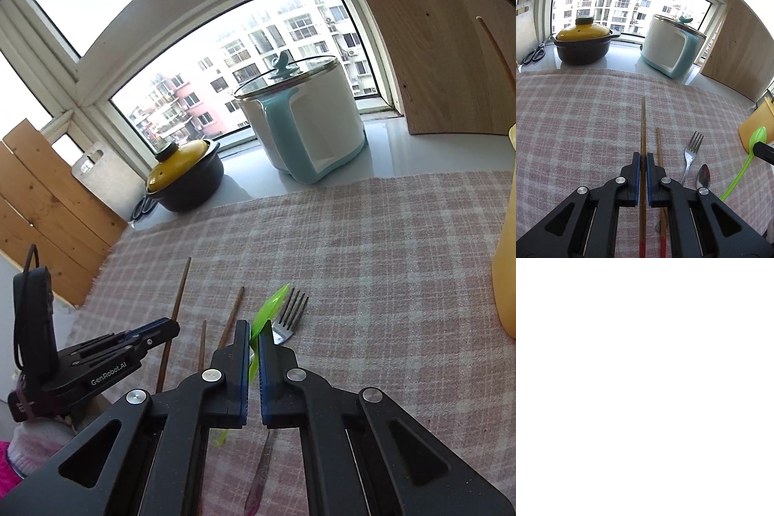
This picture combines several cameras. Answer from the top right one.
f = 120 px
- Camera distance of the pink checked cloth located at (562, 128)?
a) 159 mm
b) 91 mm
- a) 159 mm
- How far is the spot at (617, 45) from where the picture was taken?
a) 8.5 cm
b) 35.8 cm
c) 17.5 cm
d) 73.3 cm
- b) 35.8 cm
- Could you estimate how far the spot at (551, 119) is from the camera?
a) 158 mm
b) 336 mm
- a) 158 mm
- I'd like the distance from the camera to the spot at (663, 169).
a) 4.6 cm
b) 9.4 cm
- b) 9.4 cm
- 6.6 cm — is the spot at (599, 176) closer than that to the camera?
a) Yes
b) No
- b) No
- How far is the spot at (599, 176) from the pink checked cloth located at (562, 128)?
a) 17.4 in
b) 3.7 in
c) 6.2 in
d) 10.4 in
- b) 3.7 in
